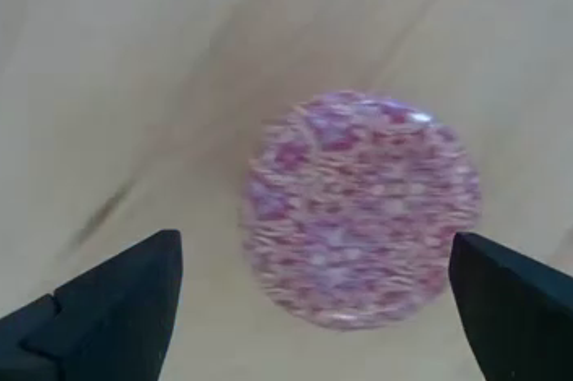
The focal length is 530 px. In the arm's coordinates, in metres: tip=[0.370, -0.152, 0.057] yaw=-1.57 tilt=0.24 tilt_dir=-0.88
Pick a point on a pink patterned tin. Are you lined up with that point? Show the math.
Pink patterned tin: at (361, 208)
Going straight down, the gripper lands at: (298, 232)
Offset right in the image ≈ 0.015 m
Offset up in the image ≈ 0.005 m
Image right, in the arm's axes = (cos(yaw), sin(yaw)) = (cos(-1.57), sin(-1.57)) = (0.001, -1.000)
Image up, in the arm's axes = (-sin(yaw), cos(yaw)) = (1.000, 0.001)
Move = offset right × image right + offset up × image up = 0.015 × (0.001, -1.000) + 0.005 × (1.000, 0.001) = (0.005, -0.015) m
New position = tip + move = (0.370, -0.152) + (0.005, -0.015) = (0.375, -0.167) m
Length of the move = √(0.005² + (-0.015)²) = 0.016 m
Lined up (within 0.02 m)? 0.016 < 0.02, so yes
